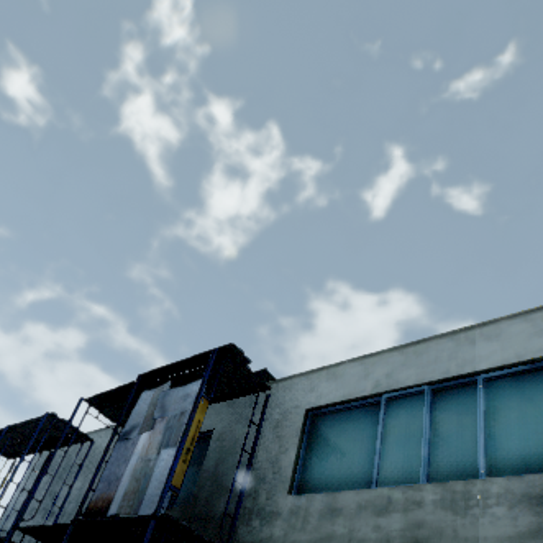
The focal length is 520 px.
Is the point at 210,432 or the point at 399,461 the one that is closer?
the point at 399,461

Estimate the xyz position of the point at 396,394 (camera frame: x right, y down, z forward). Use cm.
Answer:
(280, 289, 1180)

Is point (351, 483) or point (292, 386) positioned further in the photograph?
point (292, 386)

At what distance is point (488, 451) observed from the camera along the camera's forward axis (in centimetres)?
958

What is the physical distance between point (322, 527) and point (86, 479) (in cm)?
1106

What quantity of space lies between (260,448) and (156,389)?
3.10 metres

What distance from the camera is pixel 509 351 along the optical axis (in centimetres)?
1064

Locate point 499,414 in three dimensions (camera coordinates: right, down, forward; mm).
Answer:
(4319, 2811, 10006)

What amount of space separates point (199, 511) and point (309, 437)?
3.56 meters

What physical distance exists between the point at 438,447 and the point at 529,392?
1942 millimetres

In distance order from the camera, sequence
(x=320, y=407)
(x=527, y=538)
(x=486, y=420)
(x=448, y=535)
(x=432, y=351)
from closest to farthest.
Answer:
(x=527, y=538) → (x=448, y=535) → (x=486, y=420) → (x=432, y=351) → (x=320, y=407)

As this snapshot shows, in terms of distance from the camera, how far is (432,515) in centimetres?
907

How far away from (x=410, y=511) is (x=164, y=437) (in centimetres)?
546

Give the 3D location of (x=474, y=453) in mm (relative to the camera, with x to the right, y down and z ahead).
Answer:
(3799, 3497, 9710)

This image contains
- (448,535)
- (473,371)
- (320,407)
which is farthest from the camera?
(320,407)

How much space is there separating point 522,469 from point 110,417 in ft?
39.9

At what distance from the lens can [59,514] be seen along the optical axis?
635 inches

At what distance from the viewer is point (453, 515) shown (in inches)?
348

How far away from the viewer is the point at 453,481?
30.6 ft

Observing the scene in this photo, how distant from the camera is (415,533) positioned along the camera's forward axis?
29.5ft

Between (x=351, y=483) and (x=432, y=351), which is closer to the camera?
(x=351, y=483)

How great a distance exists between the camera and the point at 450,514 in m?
8.90

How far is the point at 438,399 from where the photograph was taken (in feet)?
36.4
